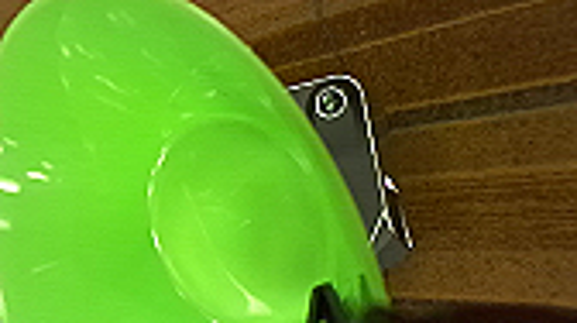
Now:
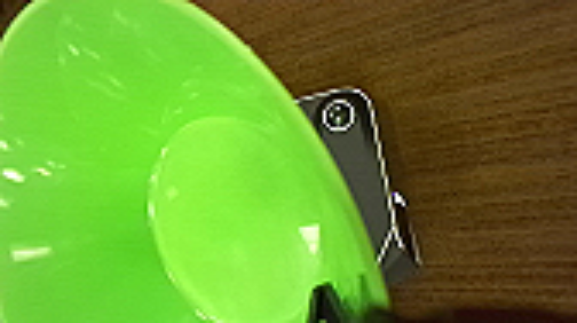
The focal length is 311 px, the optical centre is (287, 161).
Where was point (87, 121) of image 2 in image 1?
out of view
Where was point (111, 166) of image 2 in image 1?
out of view
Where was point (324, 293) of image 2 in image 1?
on the gripper
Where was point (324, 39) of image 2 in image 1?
out of view
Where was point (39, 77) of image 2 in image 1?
out of view
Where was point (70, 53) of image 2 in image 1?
out of view
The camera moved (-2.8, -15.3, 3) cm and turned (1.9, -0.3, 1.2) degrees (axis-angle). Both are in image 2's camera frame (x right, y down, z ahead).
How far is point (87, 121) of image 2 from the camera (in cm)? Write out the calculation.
Match in image 1: out of view, so can't triangulate
Depth ≈ 17.1 cm
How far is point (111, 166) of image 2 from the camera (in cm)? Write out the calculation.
Match in image 1: out of view, so can't triangulate
Depth ≈ 18.2 cm
